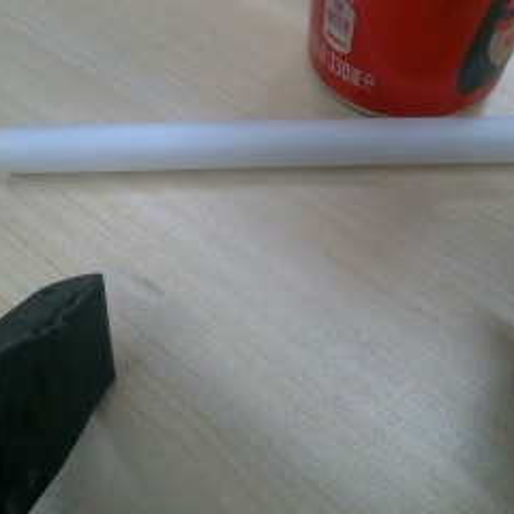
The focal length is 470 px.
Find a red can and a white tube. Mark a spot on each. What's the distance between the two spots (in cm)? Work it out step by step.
Red can: at (416, 54), depth ≈ 11.3 cm
White tube: at (358, 142), depth ≈ 12.2 cm
Difference across the image ≈ 2.3 cm
Depth difference = 12.2 − 11.3 = 0.9 cm
Total distance = √(difference across the image² + depth difference²) = √(2.3² + 0.9²) = 2.5 cm
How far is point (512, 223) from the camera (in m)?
0.118
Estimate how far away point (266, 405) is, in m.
0.098
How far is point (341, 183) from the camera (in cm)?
12.4
